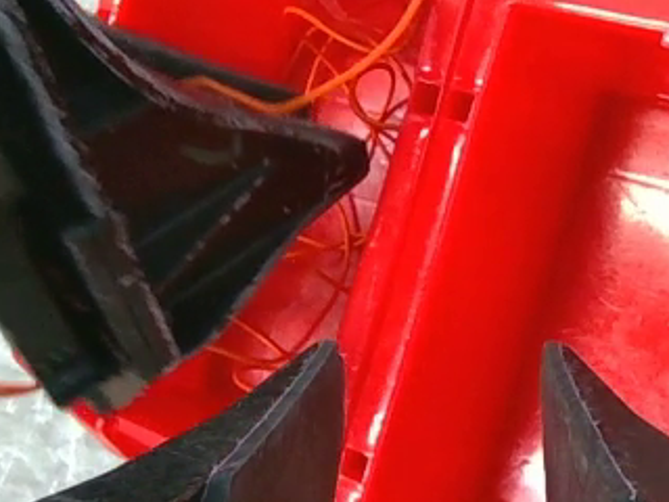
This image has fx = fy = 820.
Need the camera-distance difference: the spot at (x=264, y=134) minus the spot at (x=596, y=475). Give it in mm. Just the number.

115

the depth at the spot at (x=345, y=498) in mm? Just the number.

199

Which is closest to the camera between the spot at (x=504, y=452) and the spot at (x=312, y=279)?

spot at (x=504, y=452)

